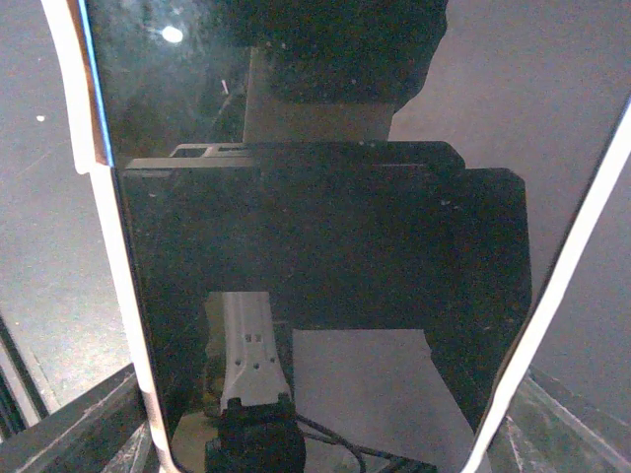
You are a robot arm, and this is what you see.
[request] Estimate the camera's range to the spot at pixel 580,371.
[reply] 29.6cm
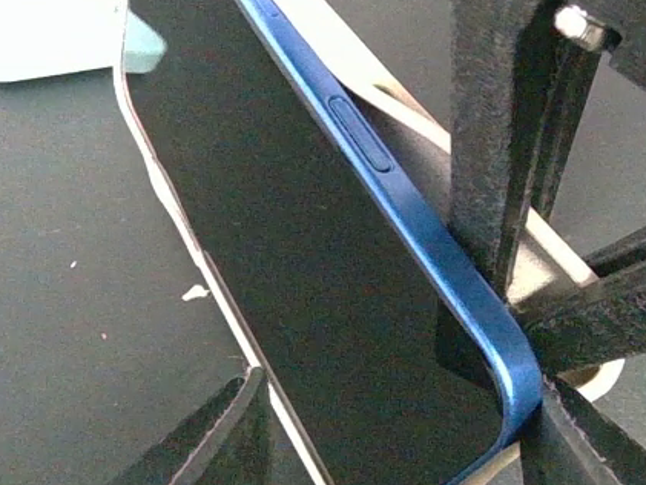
[request] Estimate the camera's range to the spot at pixel 0,404.
[reply] 15.7cm
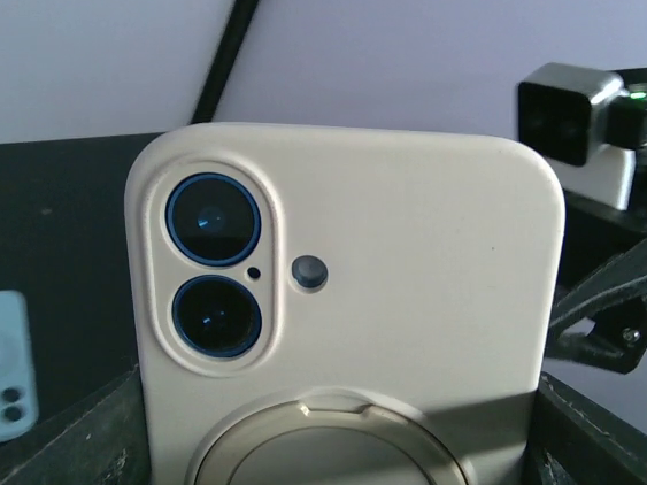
[request] Estimate the camera's range to the spot at pixel 124,110.
[reply] 74.6cm
